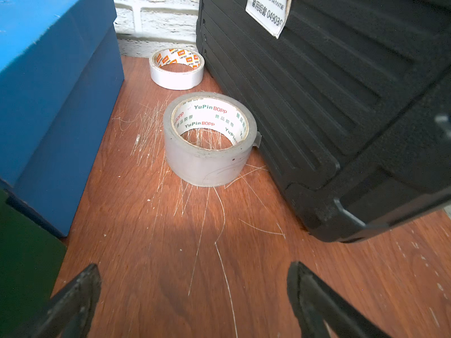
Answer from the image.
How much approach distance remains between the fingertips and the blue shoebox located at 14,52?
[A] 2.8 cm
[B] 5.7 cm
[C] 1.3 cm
[B] 5.7 cm
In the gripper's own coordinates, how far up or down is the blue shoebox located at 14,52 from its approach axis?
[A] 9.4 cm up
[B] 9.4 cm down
[A] 9.4 cm up
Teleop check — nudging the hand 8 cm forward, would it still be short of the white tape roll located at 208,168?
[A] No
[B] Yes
[B] Yes
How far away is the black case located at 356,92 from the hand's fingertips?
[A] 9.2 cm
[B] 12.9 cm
[B] 12.9 cm
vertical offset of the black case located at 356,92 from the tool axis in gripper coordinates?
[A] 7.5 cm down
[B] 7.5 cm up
[B] 7.5 cm up
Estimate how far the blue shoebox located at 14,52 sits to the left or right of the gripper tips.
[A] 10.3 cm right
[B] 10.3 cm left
[B] 10.3 cm left
